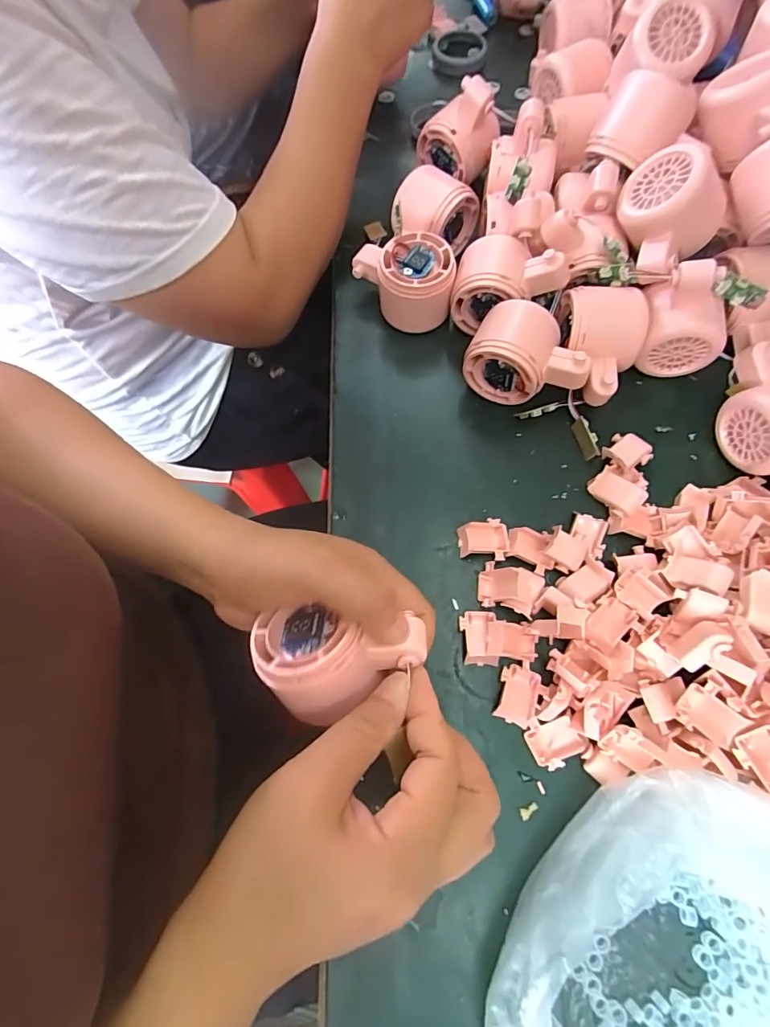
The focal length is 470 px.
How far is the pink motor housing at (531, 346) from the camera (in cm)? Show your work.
Edge pixels: (462, 362), (590, 362)
Real size ≈ 9.3 cm
Size in pixels = 590 − 462 = 128 px
Distance from the camera = focal length × real size ÷ size in pixels = 470 × 9.3 ÷ 128 = 34.1 cm
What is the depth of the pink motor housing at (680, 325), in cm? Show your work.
Edge pixels: (682, 262), (682, 375)
Real size ≈ 7.9 cm
Size in pixels = 375 − 262 = 113 px
Distance from the camera = focal length × real size ÷ size in pixels = 470 × 7.9 ÷ 113 = 32.9 cm
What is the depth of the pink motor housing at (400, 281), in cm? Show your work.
Edge pixels: (352, 274), (455, 274)
Real size ≈ 8.3 cm
Size in pixels = 455 − 352 = 103 px
Distance from the camera = focal length × real size ÷ size in pixels = 470 × 8.3 ÷ 103 = 37.9 cm
